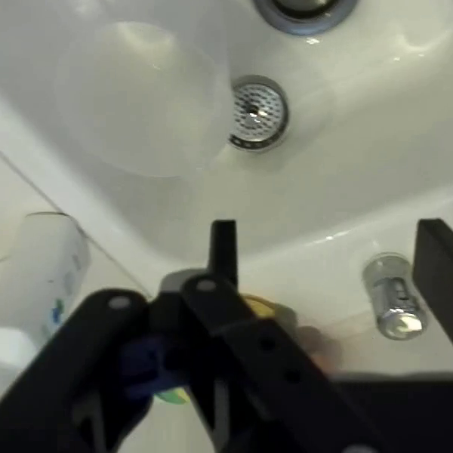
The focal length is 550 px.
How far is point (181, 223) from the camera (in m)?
0.556
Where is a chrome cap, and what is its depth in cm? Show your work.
Position in the image: (397, 297)
Edges: (379, 253), (407, 339)
Size in the image = √((407 - 379)² + (339 - 253)²) = 90 px
True size ≈ 8.0 cm
Depth = focal length × true size / size in the image = 550 × 8.0 / 90 = 48.9 cm
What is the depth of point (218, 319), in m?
0.107
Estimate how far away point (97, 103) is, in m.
0.433
